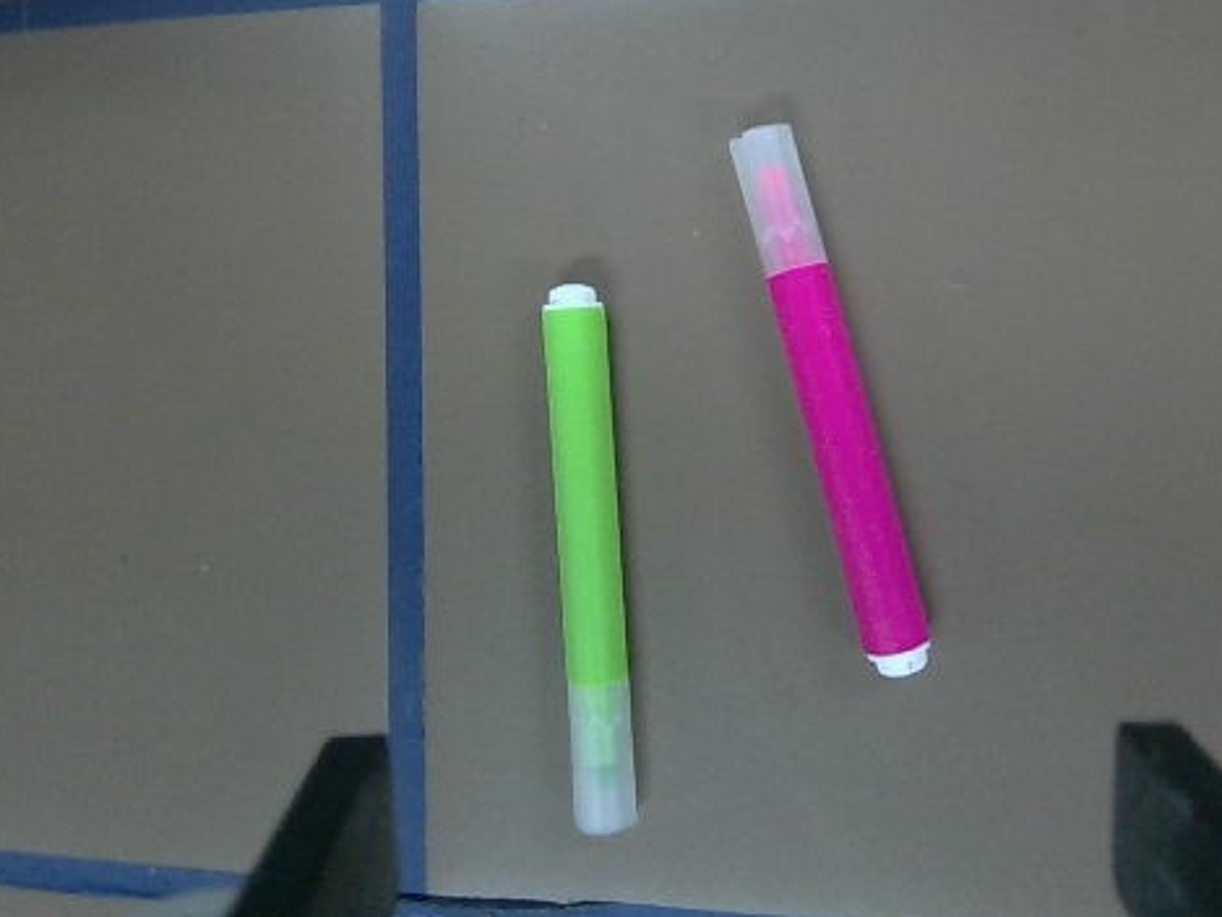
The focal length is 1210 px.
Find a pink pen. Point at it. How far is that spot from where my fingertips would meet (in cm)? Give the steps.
Where the fingertips would meet: pixel (745, 762), depth ≈ 16.0 cm
Pink pen: pixel (887, 597), depth ≈ 28.0 cm
Ahead = object depth - fingertip depth = 28.0 - 16.0 = 12.0 cm
Right of the fingertips ≈ 4.1 cm
Down from the fingertips ≈ 0.5 cm
Distance = √(ahead² + right² + down²) = √(12.0² + 4.1² + 0.5²) = 12.7 cm
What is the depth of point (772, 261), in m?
0.290
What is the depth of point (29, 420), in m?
0.340
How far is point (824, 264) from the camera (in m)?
0.290
